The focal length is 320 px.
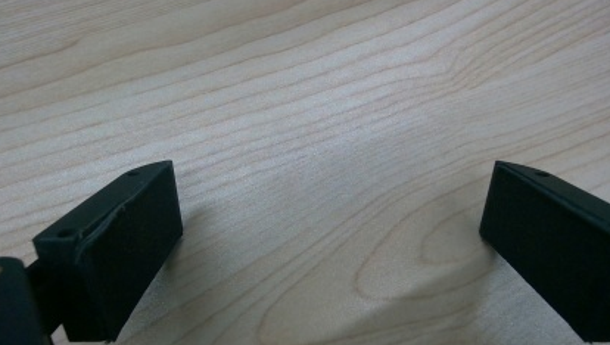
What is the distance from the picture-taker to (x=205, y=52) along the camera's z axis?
0.14m

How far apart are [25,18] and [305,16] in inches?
5.06

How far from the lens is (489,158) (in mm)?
118

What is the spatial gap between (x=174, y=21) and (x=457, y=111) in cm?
13.0

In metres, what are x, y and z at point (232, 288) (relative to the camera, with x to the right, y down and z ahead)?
(-0.023, 0.036, 0.099)

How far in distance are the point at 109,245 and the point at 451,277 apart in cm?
9.5

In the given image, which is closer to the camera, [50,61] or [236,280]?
[236,280]

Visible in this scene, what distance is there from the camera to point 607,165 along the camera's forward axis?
117 millimetres

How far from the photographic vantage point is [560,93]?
0.13 m

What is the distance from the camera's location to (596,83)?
13.4 centimetres

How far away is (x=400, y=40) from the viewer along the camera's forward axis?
14.3cm

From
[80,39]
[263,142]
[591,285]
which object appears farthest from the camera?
[80,39]

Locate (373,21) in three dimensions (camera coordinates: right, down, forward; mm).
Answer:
(32, -70, 148)

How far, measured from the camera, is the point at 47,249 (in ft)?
0.18

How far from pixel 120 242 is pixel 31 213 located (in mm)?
70

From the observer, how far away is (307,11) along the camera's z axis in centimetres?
15.0

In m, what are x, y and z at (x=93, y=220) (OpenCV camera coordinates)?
(-0.041, 0.009, 0.061)

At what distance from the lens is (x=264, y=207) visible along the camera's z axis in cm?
11.0

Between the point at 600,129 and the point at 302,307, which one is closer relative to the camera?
the point at 302,307

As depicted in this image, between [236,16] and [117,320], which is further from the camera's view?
[236,16]

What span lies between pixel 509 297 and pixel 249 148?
0.10 meters

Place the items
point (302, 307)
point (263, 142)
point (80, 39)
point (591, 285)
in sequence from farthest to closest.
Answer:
point (80, 39)
point (263, 142)
point (302, 307)
point (591, 285)

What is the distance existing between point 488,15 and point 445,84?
0.05 metres
